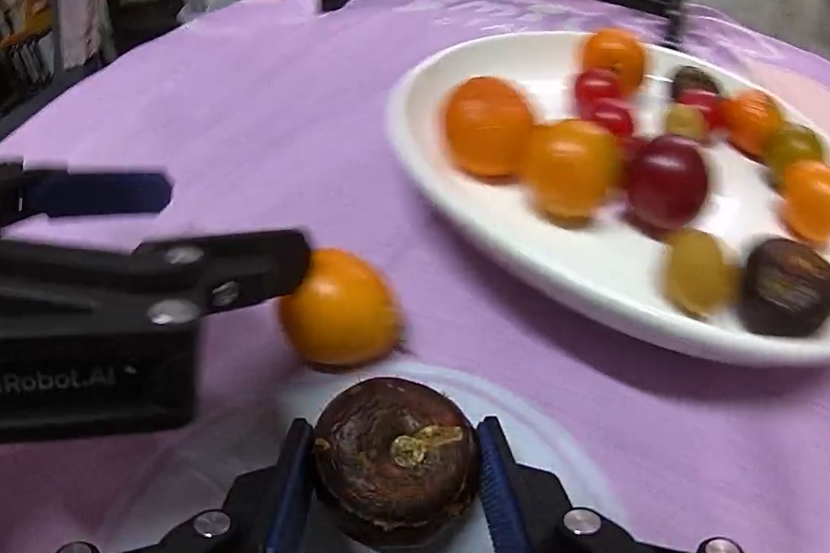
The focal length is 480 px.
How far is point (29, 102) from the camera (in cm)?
139.1
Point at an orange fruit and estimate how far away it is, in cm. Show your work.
Pixel: (341, 319)
Endpoints: (310, 362), (375, 269)
Span in pixels = √((375 − 310)² + (362 − 269)²) = 113 px
Real span ≈ 3.3 cm
Depth = focal length × real span ÷ span in pixels = 480 × 3.3 ÷ 113 = 14.0 cm
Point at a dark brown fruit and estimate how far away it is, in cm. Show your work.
Pixel: (394, 450)
Endpoints: (316, 463), (477, 463)
Span in pixels = 477 − 316 = 161 px
Real span ≈ 3.6 cm
Depth = focal length × real span ÷ span in pixels = 480 × 3.6 ÷ 161 = 10.7 cm
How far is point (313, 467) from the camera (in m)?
0.11
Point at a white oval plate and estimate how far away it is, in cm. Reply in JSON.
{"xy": [594, 259], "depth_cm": 16.2}
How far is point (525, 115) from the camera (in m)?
0.17
